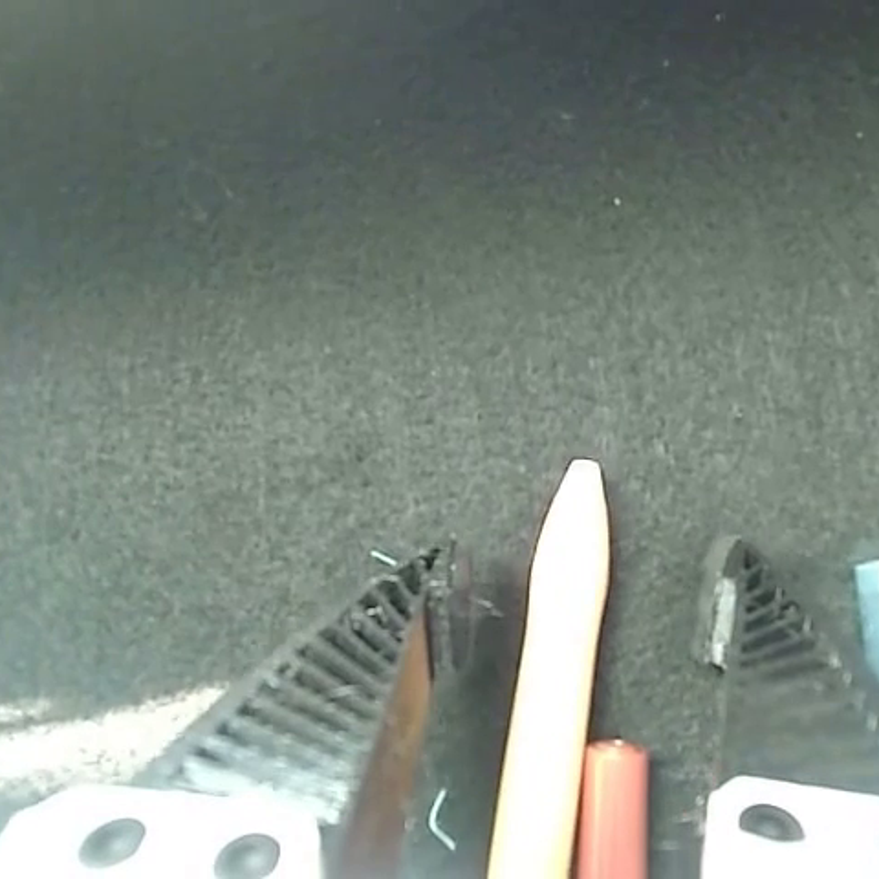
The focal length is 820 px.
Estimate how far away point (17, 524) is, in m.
0.16
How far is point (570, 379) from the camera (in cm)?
15.1
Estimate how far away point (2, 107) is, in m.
0.18
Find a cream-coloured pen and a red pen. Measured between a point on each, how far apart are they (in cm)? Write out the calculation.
Cream-coloured pen: at (563, 632), depth ≈ 13.0 cm
Red pen: at (612, 804), depth ≈ 12.7 cm
Difference in the image plane ≈ 2.7 cm
Depth difference = 13.0 - 12.7 = 0.3 cm
Total distance = √(difference in the image plane² + depth difference²) = √(2.7² + 0.3²) = 2.7 cm
